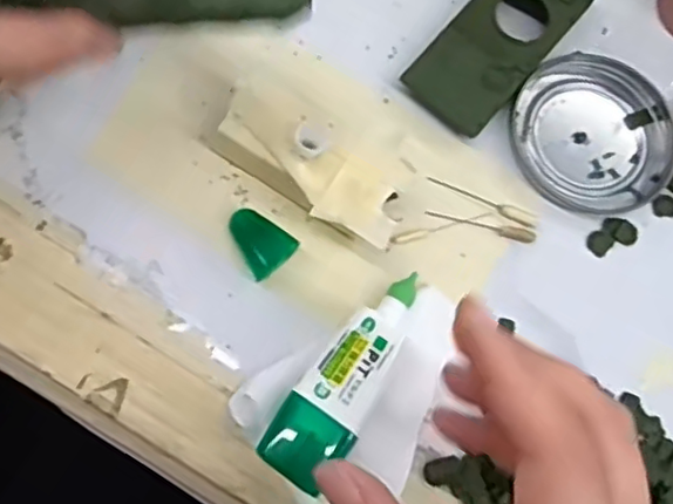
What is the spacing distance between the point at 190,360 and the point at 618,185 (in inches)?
8.64

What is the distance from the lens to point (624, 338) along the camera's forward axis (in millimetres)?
342

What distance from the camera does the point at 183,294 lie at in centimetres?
31.5

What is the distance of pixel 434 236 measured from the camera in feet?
1.110

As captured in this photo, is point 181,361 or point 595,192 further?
point 595,192

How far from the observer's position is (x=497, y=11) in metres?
0.344

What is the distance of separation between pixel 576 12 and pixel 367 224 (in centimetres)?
16.3

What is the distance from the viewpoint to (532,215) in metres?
0.345

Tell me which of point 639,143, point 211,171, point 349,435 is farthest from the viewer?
point 639,143

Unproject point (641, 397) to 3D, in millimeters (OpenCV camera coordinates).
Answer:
(131, 62, 336)

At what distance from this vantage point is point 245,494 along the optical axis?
30.0 centimetres

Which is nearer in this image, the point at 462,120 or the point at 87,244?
the point at 87,244

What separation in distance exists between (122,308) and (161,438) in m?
0.058

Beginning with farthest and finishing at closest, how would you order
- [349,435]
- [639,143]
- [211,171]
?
[639,143] > [211,171] > [349,435]

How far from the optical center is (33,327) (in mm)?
302

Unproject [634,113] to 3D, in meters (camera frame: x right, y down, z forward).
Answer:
(0.146, -0.071, 0.365)

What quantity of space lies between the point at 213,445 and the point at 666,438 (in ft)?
0.643

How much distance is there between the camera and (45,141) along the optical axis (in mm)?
318

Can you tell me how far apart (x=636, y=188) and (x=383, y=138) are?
13.3 centimetres

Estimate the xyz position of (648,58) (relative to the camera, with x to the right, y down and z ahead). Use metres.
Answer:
(0.158, -0.101, 0.373)

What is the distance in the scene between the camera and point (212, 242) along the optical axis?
12.65 inches

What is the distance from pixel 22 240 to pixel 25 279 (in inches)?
0.71

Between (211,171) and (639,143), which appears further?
(639,143)
